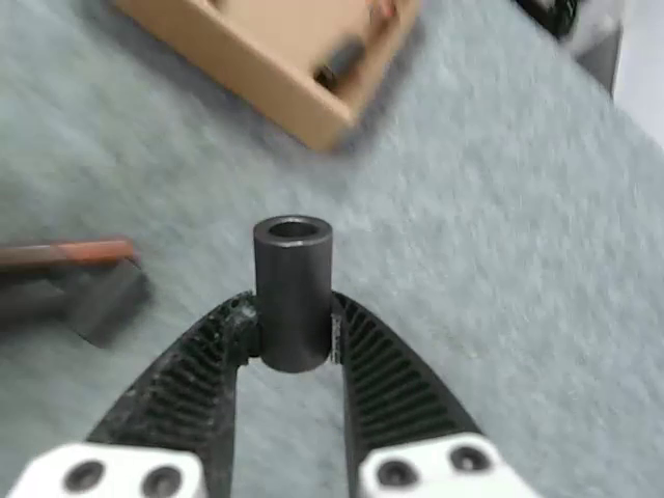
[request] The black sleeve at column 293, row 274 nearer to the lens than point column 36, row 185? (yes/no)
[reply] Yes.
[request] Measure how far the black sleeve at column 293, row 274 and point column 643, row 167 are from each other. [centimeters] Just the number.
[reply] 37.8
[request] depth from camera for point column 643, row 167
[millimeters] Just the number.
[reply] 376
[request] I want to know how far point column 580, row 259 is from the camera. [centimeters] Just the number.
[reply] 32.2
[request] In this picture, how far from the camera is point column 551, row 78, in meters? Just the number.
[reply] 0.360
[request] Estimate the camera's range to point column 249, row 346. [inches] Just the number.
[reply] 4.7
